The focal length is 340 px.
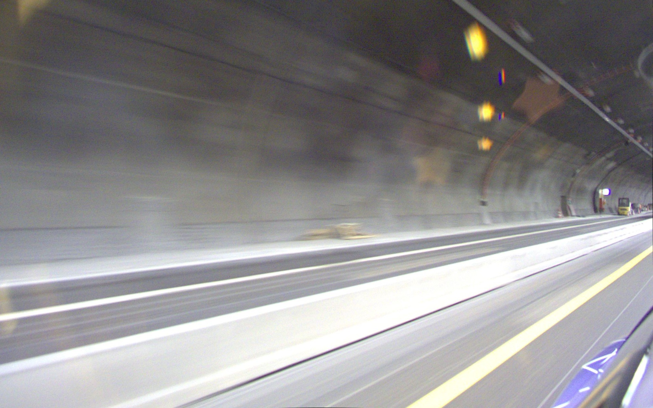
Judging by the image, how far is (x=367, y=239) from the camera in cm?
1234

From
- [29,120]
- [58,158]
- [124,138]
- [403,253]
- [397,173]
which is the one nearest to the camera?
[29,120]

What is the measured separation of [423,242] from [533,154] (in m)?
17.4

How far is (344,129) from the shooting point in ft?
42.0

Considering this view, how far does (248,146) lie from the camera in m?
10.7

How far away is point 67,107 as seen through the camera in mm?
7615

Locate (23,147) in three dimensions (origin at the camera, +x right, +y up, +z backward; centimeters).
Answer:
(-649, 110, -734)

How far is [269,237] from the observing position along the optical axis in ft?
36.5

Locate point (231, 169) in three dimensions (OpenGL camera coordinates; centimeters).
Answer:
(-281, 93, -1051)

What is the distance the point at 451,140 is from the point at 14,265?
17.1 m

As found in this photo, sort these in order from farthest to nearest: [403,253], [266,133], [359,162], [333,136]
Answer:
1. [359,162]
2. [333,136]
3. [266,133]
4. [403,253]

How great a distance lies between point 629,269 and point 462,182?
12.7 meters

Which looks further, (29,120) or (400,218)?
(400,218)

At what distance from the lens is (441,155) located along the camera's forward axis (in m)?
17.6

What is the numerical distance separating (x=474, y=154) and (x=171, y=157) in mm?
16611

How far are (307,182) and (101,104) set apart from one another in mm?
6665

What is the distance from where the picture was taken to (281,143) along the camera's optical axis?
11.4 metres

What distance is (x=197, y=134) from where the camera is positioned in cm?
958

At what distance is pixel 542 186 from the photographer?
2865 cm

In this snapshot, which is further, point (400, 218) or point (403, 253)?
point (400, 218)

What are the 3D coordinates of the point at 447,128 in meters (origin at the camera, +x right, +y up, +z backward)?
(6.11, 3.36, -16.44)

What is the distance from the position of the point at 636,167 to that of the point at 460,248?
5370cm

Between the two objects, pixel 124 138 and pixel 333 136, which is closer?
pixel 124 138
